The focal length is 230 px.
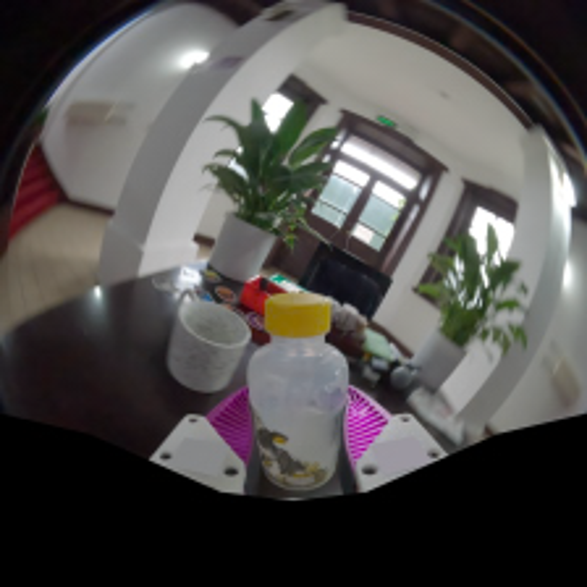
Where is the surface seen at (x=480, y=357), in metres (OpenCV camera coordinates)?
(1.146, 0.400, 1.001)

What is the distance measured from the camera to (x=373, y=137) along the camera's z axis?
9.847 ft

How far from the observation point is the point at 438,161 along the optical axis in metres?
2.587

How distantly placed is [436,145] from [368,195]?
5.194 feet

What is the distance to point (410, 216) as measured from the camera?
318.2 centimetres

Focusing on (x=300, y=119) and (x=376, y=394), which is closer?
(x=376, y=394)

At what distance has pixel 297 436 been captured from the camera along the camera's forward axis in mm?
98

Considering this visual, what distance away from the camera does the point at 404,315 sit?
3.234 metres

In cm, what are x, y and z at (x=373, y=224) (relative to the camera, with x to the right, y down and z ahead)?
(130.2, -112.9, 351.0)

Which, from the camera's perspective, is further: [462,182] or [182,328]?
[462,182]

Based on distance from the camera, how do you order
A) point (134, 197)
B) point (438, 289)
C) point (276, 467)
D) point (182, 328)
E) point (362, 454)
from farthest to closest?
point (134, 197) > point (438, 289) > point (182, 328) > point (276, 467) > point (362, 454)

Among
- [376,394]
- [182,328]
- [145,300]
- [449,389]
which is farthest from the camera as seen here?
[449,389]

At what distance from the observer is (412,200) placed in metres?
3.199

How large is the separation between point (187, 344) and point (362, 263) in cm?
105.8

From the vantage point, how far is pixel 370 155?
3.207m

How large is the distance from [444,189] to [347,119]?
1881 mm

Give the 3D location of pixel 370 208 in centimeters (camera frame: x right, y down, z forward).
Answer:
(126.0, -138.8, 345.9)

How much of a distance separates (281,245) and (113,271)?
9.447 feet

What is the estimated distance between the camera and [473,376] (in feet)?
3.219

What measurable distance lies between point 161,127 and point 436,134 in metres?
3.654

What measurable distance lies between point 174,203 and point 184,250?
0.396 metres

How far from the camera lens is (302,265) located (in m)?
3.799

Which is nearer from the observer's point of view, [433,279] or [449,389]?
[449,389]
